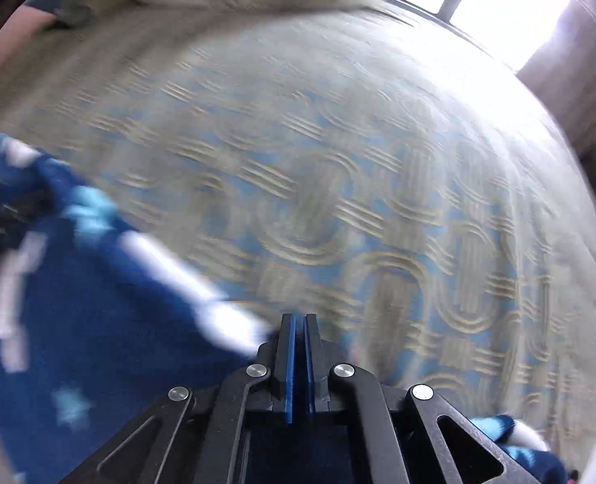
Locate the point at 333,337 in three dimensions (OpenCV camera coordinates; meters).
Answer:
(0.018, 0.047, 0.118)

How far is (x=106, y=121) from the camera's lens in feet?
0.568

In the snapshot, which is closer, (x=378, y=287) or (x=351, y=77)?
(x=378, y=287)

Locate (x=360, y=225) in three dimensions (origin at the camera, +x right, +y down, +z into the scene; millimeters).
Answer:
(40, -11, 159)

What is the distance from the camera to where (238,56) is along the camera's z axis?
23.4 centimetres

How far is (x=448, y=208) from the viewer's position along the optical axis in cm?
18.4

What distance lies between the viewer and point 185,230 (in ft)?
0.443

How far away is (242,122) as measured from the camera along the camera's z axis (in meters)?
0.187

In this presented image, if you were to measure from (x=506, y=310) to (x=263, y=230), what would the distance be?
0.192 meters

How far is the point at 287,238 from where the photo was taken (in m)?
0.147

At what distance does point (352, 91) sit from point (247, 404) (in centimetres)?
27.7

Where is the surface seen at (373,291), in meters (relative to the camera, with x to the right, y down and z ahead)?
(0.042, 0.027, 0.134)

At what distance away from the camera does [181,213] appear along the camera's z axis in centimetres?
14.5

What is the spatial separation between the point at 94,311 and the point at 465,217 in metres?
0.269

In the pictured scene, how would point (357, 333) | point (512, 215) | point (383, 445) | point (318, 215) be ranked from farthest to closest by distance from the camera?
point (512, 215) → point (318, 215) → point (357, 333) → point (383, 445)

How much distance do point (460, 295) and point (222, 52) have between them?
351mm

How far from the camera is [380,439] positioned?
44 millimetres

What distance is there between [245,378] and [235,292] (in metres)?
0.057

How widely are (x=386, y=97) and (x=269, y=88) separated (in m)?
0.129

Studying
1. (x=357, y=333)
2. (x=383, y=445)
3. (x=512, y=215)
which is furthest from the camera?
(x=512, y=215)

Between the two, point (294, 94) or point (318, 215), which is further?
point (294, 94)

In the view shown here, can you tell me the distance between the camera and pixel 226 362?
3.99 inches

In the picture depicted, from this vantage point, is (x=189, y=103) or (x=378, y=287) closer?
(x=378, y=287)
